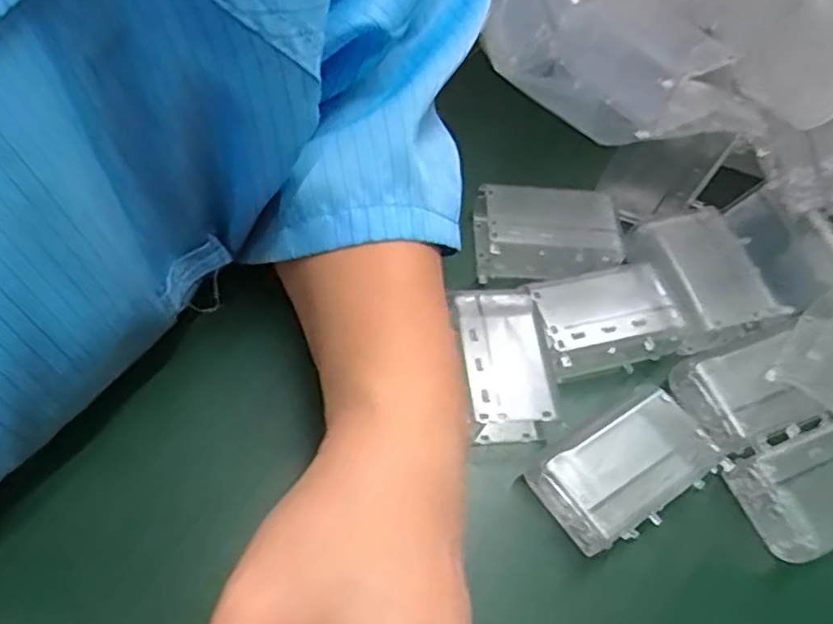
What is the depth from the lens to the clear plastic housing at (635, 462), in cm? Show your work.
Edges: (555, 521), (692, 418)
Physical size across the line of sight ≈ 6.2 cm
Size in the image = √((692 - 555)² + (521 - 418)²) = 171 px
Focal length ≈ 640 px
Distance = focal length · physical size / size in the image = 640 · 6.2 / 171 = 23.2 cm
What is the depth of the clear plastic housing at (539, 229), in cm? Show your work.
Edges: (473, 235), (622, 235)
Physical size across the line of sight ≈ 6.3 cm
Size in the image = 622 - 473 = 149 px
Distance = focal length · physical size / size in the image = 640 · 6.3 / 149 = 27.1 cm
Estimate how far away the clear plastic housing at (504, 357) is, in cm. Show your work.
Edges: (492, 290), (518, 443)
Physical size across the line of sight ≈ 5.8 cm
Size in the image = √((518 - 492)² + (443 - 290)²) = 155 px
Distance = focal length · physical size / size in the image = 640 · 5.8 / 155 = 23.9 cm
